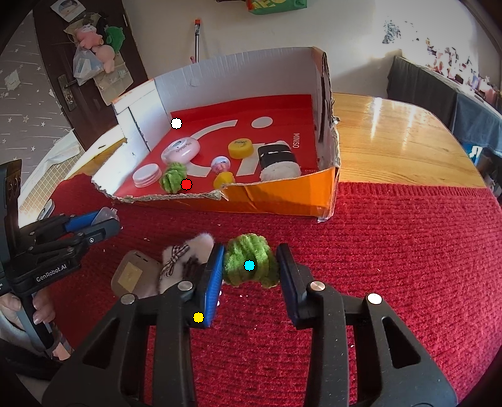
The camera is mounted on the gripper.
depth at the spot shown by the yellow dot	61 mm
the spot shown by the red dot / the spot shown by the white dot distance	192 mm
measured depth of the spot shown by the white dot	332 mm
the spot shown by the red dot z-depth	209 mm
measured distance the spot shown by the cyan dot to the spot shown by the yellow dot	46 mm
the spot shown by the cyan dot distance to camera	102 mm
